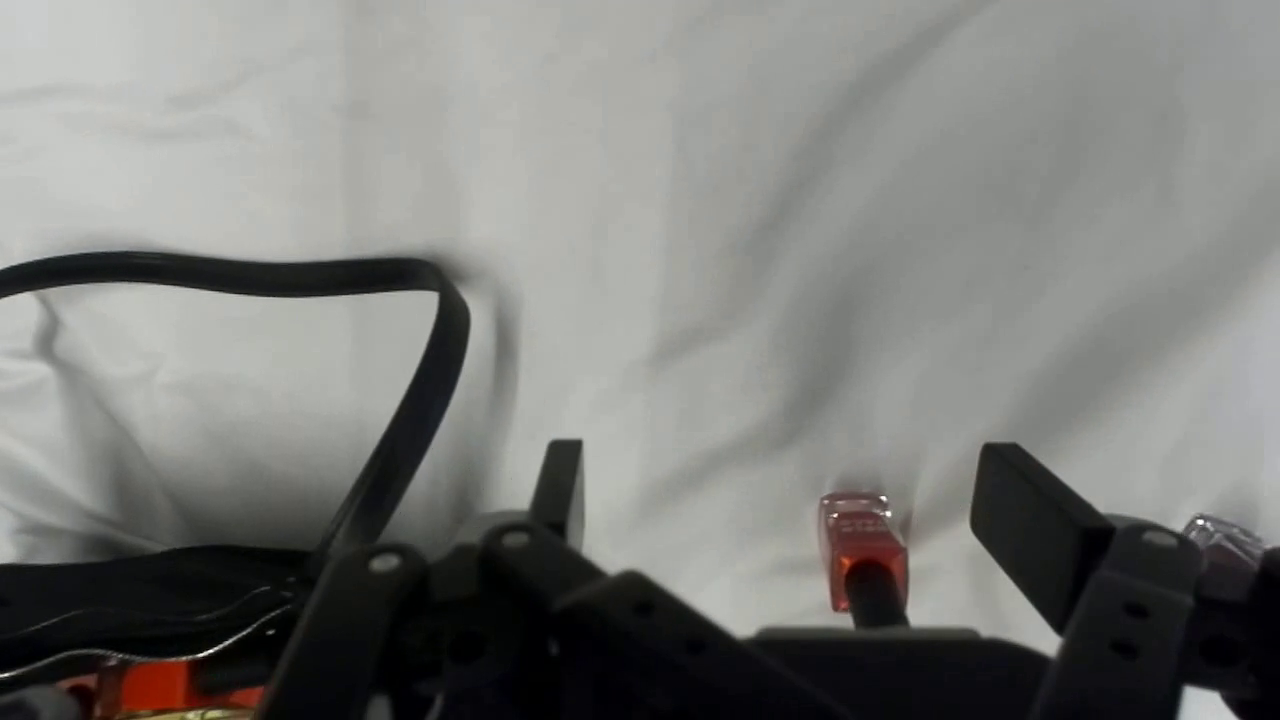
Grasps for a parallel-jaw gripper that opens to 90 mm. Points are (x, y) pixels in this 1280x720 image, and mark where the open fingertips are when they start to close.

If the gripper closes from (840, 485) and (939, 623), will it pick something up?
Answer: Yes

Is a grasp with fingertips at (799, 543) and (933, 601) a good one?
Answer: Yes

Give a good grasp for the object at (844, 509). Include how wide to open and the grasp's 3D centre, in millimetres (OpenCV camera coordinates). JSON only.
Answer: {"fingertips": [[778, 589], [955, 541]], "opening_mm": 66, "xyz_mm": [81, 74, 268]}

